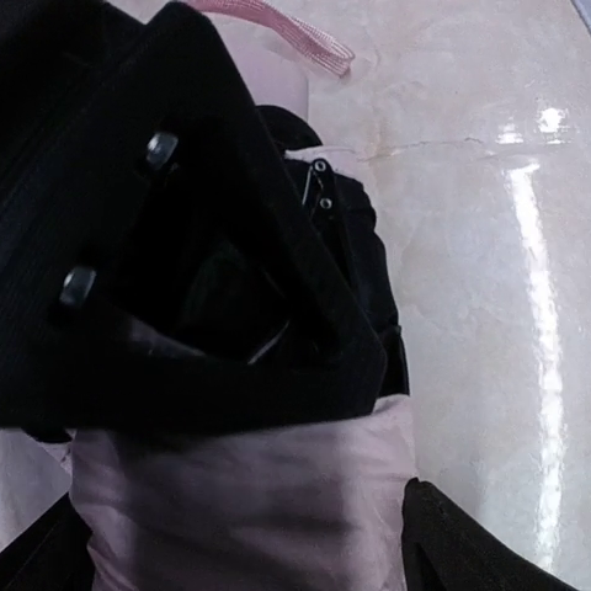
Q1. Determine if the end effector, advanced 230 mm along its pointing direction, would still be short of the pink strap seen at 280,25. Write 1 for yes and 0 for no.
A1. 0

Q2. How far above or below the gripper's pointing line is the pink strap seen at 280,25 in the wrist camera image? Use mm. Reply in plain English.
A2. Go 116 mm up.

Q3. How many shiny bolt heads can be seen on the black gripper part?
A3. Two

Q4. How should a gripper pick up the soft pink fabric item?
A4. Pinch a fold gently and lift slowly

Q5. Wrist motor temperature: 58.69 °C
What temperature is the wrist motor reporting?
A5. 58.69 °C

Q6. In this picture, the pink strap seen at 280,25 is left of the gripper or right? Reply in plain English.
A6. Hmm, right.

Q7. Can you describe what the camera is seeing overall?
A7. A large black gripper part covers much of the left side of the view, in front of pink and black fabric items. Beneath them is a pale, glossy surface with a marbled look, reflecting bright light on the right. A woven ribbon-like piece lies near the top.

